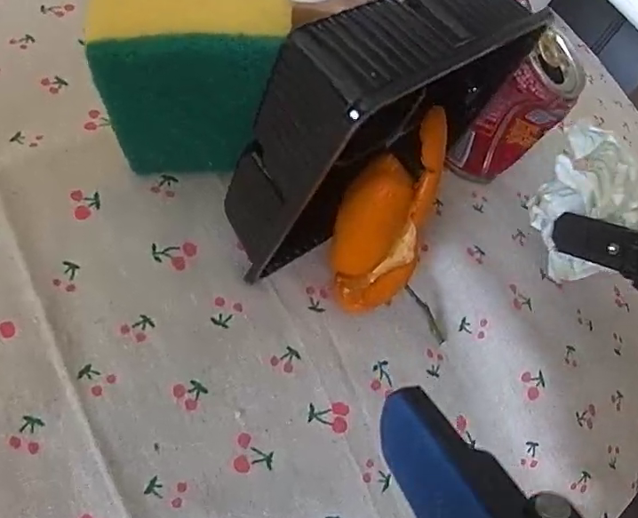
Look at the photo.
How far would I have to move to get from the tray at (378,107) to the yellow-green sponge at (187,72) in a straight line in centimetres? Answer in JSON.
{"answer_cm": 6.2}
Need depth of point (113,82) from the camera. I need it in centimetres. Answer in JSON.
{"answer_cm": 14.8}
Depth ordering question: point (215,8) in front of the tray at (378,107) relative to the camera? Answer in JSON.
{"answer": false}
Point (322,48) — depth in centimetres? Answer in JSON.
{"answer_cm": 12.9}
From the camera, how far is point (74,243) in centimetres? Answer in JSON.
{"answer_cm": 18.8}
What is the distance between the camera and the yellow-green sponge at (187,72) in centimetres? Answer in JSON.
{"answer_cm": 14.9}
